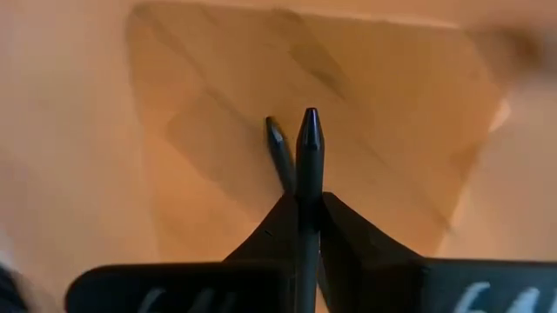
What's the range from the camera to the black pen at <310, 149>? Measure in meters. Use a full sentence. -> From the viewpoint of this photo, the black pen at <310, 149> is 0.094 m away.
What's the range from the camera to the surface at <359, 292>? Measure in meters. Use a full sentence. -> From the viewpoint of this photo, the surface at <359, 292> is 0.066 m away.
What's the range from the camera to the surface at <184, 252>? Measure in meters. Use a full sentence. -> From the viewpoint of this photo, the surface at <184, 252> is 0.182 m away.
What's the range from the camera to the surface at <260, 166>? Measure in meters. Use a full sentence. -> From the viewpoint of this photo, the surface at <260, 166> is 0.147 m away.
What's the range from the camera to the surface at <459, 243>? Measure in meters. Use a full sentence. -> From the viewpoint of this photo, the surface at <459, 243> is 0.153 m away.
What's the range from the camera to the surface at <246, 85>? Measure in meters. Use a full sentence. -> From the viewpoint of this photo, the surface at <246, 85> is 0.130 m away.
